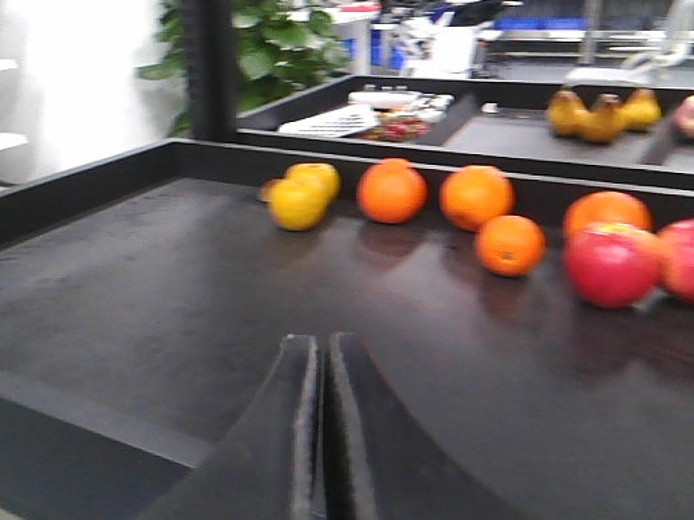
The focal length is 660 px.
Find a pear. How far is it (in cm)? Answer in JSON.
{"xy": [566, 111], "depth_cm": 142.9}
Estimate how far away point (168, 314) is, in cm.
74.2
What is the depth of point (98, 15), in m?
2.573
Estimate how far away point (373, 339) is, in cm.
68.2
